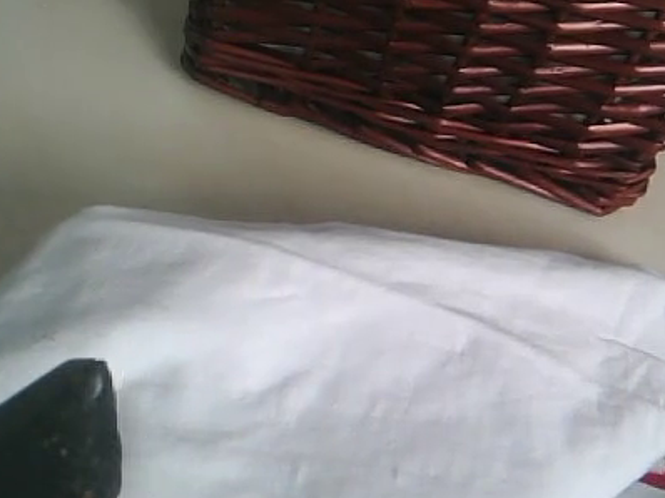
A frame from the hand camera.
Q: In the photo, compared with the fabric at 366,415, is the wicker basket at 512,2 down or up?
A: Up.
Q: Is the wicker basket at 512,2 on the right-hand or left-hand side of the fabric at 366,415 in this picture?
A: Right.
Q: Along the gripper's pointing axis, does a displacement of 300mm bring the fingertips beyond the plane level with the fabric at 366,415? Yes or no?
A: Yes.
